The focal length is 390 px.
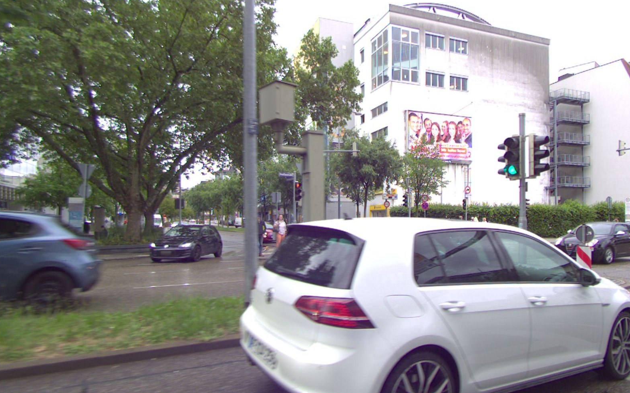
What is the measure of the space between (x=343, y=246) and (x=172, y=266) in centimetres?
1119

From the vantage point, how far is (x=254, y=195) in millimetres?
5339

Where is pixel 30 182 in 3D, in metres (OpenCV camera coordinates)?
(-29.01, -1.37, 41.08)

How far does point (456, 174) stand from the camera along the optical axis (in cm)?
4921

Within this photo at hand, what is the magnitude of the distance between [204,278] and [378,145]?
70.1ft

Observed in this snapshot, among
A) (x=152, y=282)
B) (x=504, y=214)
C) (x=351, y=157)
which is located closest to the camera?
(x=152, y=282)

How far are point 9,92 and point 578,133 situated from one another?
6463 centimetres

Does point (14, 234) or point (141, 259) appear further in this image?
point (141, 259)

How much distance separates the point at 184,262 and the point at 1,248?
8.58m

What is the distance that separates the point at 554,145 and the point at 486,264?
68012mm

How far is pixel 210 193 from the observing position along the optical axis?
5797cm

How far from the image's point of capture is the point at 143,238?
21.9m

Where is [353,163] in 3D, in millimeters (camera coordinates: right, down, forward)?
(3099, -2525, 31902)

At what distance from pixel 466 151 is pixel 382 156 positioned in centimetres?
2551

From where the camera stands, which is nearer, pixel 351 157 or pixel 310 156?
pixel 310 156

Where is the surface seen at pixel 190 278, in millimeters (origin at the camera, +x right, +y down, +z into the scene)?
(-2960, 1888, 9363)

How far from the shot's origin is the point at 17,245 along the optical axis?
5747 millimetres

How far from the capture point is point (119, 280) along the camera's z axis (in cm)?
633

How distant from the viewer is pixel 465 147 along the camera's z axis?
4890cm

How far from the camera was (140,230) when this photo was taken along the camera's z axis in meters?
23.4

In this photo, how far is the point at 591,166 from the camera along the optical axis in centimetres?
5466

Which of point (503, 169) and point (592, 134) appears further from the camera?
point (592, 134)

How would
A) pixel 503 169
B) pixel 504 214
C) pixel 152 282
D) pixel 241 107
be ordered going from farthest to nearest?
pixel 504 214 > pixel 152 282 > pixel 503 169 > pixel 241 107
